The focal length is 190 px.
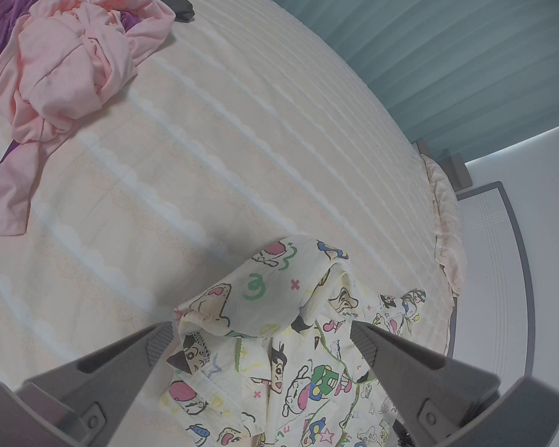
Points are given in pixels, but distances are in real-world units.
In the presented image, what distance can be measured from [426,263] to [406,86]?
3.596ft

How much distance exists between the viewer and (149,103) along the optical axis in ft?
0.56

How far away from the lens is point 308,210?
0.27 metres

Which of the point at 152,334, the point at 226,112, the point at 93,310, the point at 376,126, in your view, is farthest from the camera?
the point at 376,126

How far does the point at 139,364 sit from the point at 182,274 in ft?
0.35

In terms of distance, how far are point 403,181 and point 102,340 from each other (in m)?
0.80

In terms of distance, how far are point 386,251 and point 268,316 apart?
0.35m

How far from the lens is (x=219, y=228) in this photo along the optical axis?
187 mm

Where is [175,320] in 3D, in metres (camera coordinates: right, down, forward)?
(-0.084, 0.080, 0.132)

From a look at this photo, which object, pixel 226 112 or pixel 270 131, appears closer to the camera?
pixel 226 112

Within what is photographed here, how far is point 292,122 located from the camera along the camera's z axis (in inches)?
12.11

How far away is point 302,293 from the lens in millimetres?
132

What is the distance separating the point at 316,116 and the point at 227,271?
0.35 m

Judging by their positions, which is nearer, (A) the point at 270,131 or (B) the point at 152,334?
(B) the point at 152,334

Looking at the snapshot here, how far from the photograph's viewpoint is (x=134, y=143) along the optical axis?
154 mm

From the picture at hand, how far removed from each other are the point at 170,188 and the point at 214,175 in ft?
0.17

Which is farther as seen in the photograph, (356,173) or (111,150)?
(356,173)

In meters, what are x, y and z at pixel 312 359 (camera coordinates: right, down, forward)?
(0.041, 0.157, 0.192)

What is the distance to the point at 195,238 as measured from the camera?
0.17 m

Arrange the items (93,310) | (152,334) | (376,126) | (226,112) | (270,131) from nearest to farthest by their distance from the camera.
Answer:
(152,334) → (93,310) → (226,112) → (270,131) → (376,126)

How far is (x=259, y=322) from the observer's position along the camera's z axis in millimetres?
118

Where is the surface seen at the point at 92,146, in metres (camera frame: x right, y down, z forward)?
(-0.179, -0.078, 0.127)

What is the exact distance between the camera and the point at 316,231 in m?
0.27
